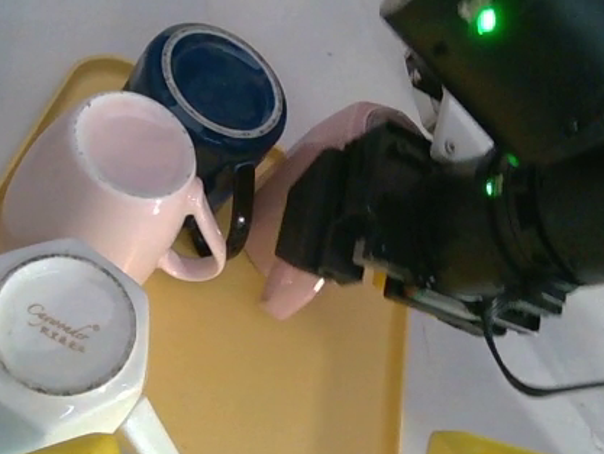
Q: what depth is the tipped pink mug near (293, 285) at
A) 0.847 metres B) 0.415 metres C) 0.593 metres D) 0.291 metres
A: D
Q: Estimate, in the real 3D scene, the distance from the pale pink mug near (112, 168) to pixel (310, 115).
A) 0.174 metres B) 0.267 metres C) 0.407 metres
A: B
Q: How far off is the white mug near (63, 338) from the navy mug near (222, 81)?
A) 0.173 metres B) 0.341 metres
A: A
